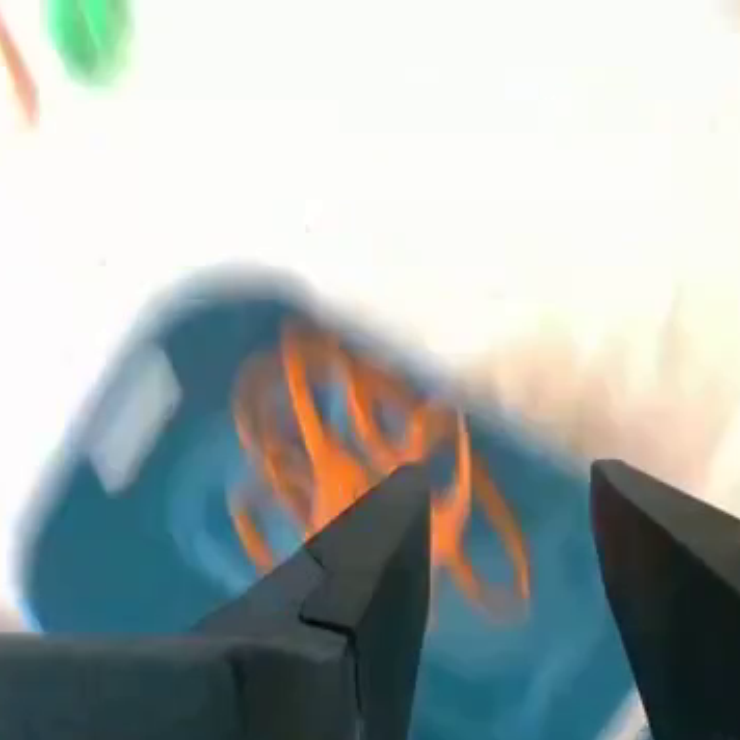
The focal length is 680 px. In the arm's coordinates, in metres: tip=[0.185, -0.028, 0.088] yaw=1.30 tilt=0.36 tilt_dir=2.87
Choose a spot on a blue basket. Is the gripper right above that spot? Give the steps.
Blue basket: at (136, 562)
Going straight down, the gripper lands at: (479, 445)
Gap right in the picture: about -0.109 m
Gap up in the picture: about -0.038 m
Picture right, in the arm's axes = (cos(yaw), sin(yaw)) = (cos(1.30), sin(1.30)) = (0.267, 0.964)
Picture up, in the arm's axes = (-sin(yaw), cos(yaw)) = (-0.964, 0.267)
Move = gap right * picture right + gap up * picture up = -0.109 * (0.267, 0.964) + (-0.038) * (-0.964, 0.267) = (0.008, -0.115) m
Goal = tip + move = (0.185, -0.028) + (0.008, -0.115) = (0.193, -0.143) m
Distance to move = sqrt(0.008^2 + (-0.115)^2) = 0.115 m
Lined up (within 0.02 m)? 0.115 >= 0.02, so no
